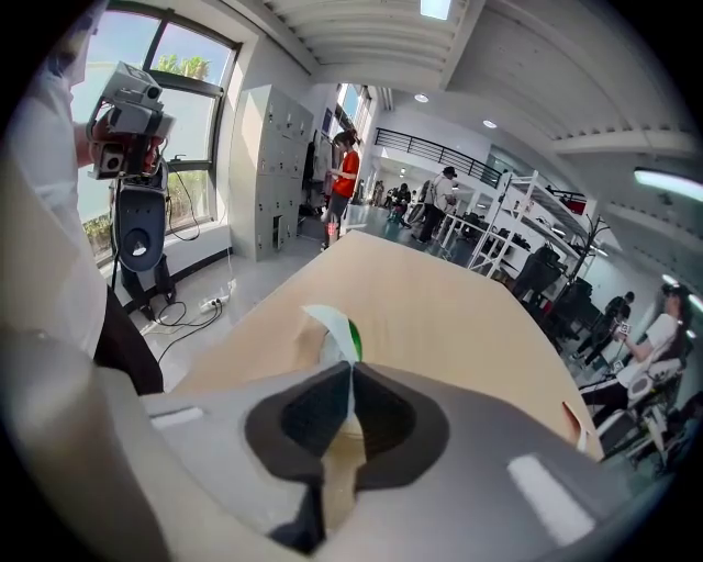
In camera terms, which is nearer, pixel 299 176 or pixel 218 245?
pixel 218 245

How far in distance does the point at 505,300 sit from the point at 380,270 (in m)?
0.676

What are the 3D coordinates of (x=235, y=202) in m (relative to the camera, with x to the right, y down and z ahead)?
(-1.258, -0.826, 1.461)

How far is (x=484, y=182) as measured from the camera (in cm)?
488.7

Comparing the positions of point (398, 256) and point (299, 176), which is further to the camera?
point (299, 176)

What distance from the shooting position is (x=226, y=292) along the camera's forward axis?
1276 millimetres

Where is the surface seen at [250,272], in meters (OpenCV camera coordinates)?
(-1.083, -0.068, 1.594)

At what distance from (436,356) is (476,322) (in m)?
0.248

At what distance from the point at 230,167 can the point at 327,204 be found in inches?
86.38

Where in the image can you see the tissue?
(331, 328)

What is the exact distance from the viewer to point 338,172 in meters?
1.713

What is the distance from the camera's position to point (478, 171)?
15.728 ft

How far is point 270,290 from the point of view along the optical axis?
1461mm

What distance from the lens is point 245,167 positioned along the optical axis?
1260 mm

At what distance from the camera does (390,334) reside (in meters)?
0.333

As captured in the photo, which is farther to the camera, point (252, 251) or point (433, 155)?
point (433, 155)

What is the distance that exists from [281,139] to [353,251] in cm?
169.3

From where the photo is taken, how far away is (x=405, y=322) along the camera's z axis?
375 millimetres
